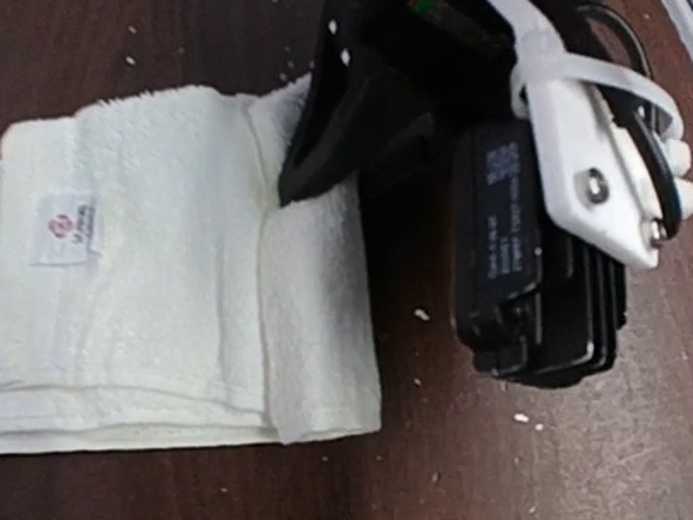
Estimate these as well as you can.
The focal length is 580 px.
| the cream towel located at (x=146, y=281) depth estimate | 19.5 cm |
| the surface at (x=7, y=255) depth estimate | 20.1 cm |
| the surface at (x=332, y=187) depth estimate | 18.4 cm |
